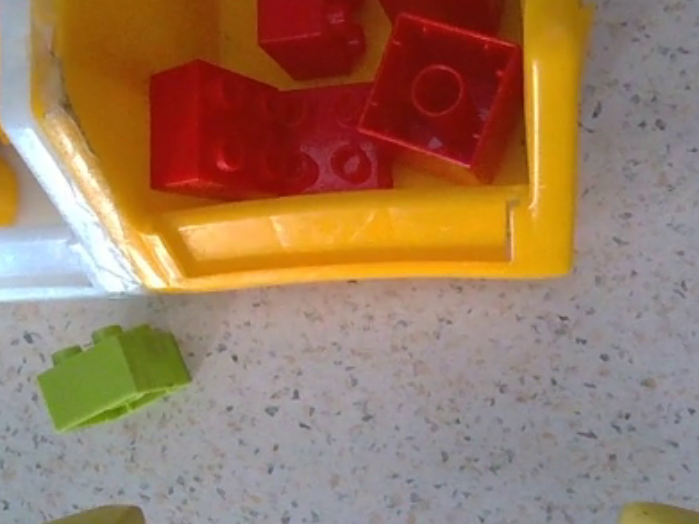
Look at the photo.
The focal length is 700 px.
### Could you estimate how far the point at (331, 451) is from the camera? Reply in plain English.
From the viewpoint of this photo, the point at (331, 451) is 21.8 cm away.

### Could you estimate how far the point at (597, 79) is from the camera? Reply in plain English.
From the viewpoint of this photo, the point at (597, 79) is 20.4 cm away.

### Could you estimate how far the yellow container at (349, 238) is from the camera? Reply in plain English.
From the viewpoint of this photo, the yellow container at (349, 238) is 18.1 cm away.

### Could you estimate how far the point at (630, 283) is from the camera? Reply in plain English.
From the viewpoint of this photo, the point at (630, 283) is 19.7 cm away.

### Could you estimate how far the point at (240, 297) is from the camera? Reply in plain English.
From the viewpoint of this photo, the point at (240, 297) is 23.1 cm away.

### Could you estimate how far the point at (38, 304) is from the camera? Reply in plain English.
From the viewpoint of this photo, the point at (38, 304) is 25.4 cm away.

